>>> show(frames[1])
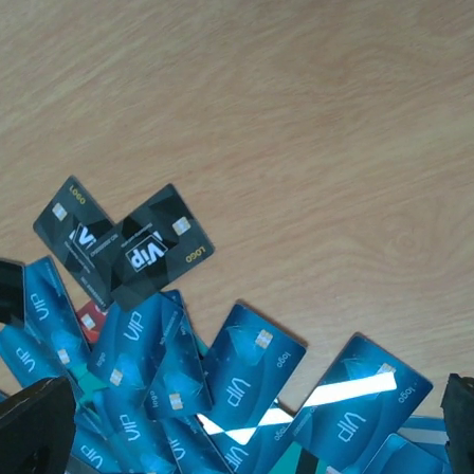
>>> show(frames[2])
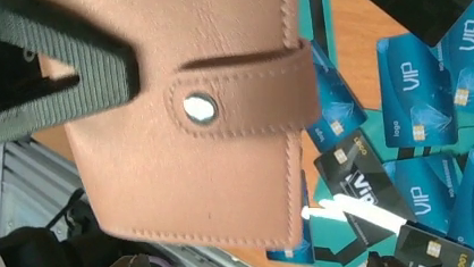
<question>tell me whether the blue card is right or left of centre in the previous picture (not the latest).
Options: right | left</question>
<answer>right</answer>
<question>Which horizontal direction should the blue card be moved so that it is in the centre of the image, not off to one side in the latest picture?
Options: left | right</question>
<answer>left</answer>
